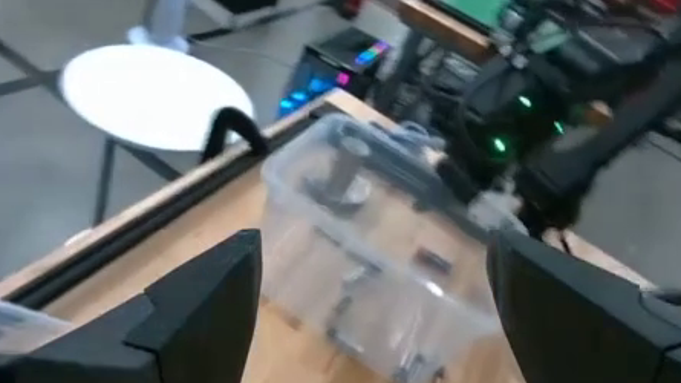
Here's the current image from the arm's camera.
Comparing point <660, 206> with point <531, 207>, the object at greater depth is point <660, 206>.
Depth comparison of point <178, 279> and point <195, 32>: the farther is point <195, 32>.
Point <461, 252> is at a depth of 0.716 m.
